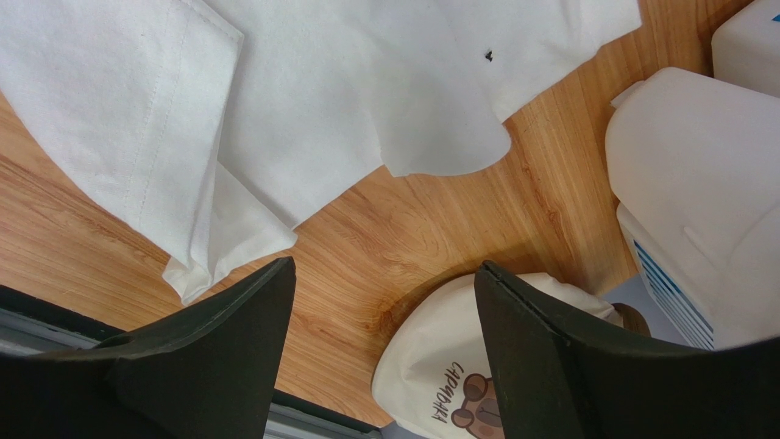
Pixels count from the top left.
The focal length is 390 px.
How distant is the white cloth at (212,133) from the gripper fingertips? A rough figure will do. Use a full sentence.
Measured from the fingertips, the white cloth at (212,133) is 9 cm away.
